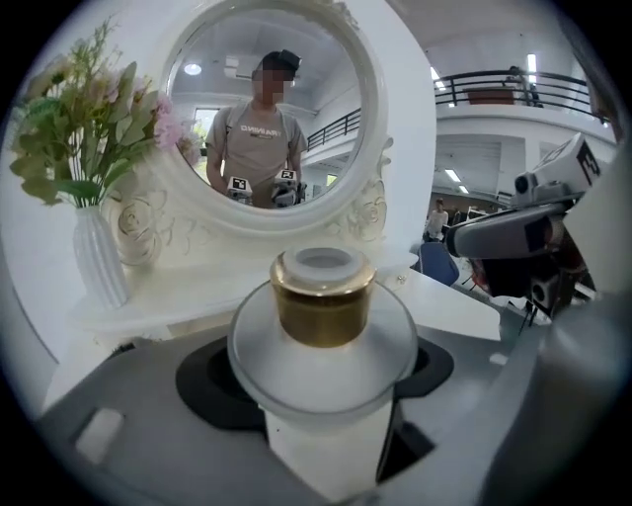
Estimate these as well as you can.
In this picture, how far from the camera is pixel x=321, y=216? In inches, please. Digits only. 12.1
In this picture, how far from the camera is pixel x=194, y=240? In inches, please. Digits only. 8.2
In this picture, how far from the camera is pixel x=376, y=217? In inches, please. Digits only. 15.4
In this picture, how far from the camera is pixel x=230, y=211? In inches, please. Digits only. 8.6
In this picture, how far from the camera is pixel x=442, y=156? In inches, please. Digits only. 104.9
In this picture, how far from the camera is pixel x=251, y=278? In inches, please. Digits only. 8.7
